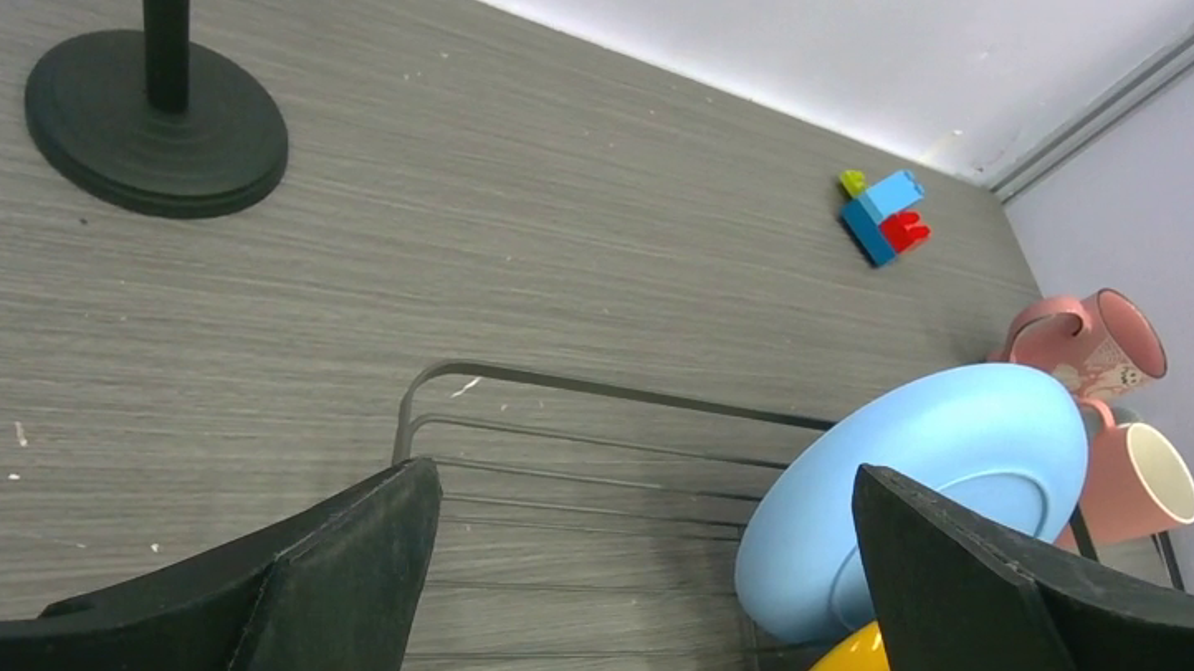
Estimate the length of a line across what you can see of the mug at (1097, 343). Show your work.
Actual size ≈ 12.9 cm
Endpoints: (1022, 312), (1165, 372)
Size in pixels = √((1165 - 1022)² + (372 - 312)²) = 155 px
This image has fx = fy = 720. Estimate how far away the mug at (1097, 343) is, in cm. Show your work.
Distance = focal length · actual size / size in pixels = 720 · 12.9 / 155 = 59.9 cm
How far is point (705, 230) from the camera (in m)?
0.554
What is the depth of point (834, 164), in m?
0.704
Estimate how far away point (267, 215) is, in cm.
37.4
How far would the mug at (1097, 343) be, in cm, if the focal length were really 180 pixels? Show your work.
Distance = focal length · actual size / size in pixels = 180 · 12.9 / 155 = 15.0 cm
